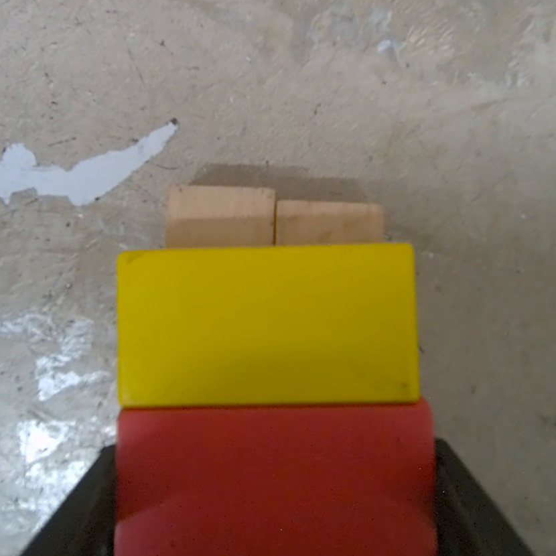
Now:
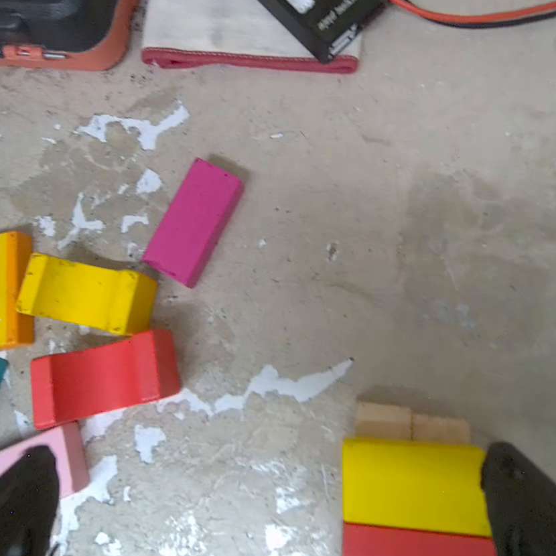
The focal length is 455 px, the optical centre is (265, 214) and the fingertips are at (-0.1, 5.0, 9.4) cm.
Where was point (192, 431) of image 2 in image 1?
out of view
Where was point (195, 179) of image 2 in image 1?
out of view
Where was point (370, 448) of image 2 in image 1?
[172, 259]
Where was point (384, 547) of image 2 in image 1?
[199, 443]
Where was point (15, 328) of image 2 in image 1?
out of view
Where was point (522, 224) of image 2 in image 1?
out of view
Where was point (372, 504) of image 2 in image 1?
[175, 365]
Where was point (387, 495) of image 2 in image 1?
[207, 343]
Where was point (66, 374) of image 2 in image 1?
out of view
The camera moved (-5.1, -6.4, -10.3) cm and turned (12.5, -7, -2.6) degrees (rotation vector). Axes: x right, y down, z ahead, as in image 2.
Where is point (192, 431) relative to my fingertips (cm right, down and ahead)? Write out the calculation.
Match in image 1: out of view, so can't triangulate
Depth ≈ 22.5 cm
Right of the camera ≈ -3.6 cm
Down from the camera ≈ 10.1 cm
Offset = (right, down, depth) - fingertips = (-3.6, 10.1, 22.5) - (-0.1, 5.0, 9.4) = (-3.5, 5.1, 13.1) cm
Would the fingertips close on that exact spot? no
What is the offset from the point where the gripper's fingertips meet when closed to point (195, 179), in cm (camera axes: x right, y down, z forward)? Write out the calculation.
Match in image 1: out of view, so can't triangulate
Depth ≈ 24.5 cm
Right of the camera ≈ -3.8 cm
Down from the camera ≈ -1.7 cm
Offset = (right, down, depth) - fingertips = (-3.8, -1.7, 24.5) - (-0.1, 5.0, 9.4) = (-3.7, -6.7, 15.1) cm
Would the fingertips close on that exact spot? no
